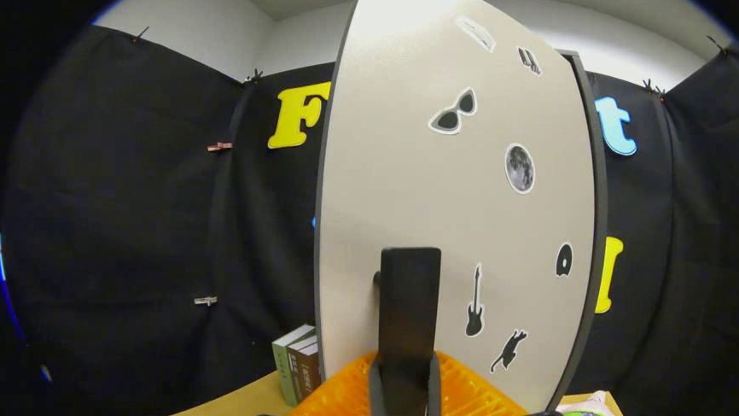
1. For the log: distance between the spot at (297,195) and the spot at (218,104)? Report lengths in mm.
644
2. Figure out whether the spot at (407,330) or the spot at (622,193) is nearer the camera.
spot at (407,330)
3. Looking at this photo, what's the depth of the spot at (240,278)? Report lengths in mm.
988
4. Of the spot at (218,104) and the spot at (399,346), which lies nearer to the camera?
spot at (399,346)
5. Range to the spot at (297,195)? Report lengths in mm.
930
